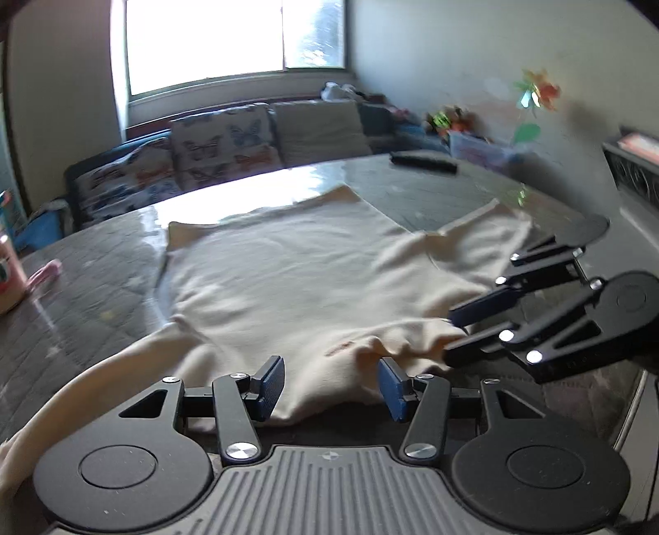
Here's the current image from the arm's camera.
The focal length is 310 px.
Where in the image can you see a remote control? (423, 163)
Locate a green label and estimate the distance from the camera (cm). I don't see a green label.
What depth does the camera see the point at (568, 198) at? 125 cm, roughly.
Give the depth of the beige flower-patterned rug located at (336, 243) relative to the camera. The camera can't see the beige flower-patterned rug from here.
In terms of distance to the camera, which is greater: the point at (405, 40) or the cream shirt located at (297, 280)? That's the point at (405, 40).
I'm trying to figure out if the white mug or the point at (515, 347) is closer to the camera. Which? I don't see a white mug.
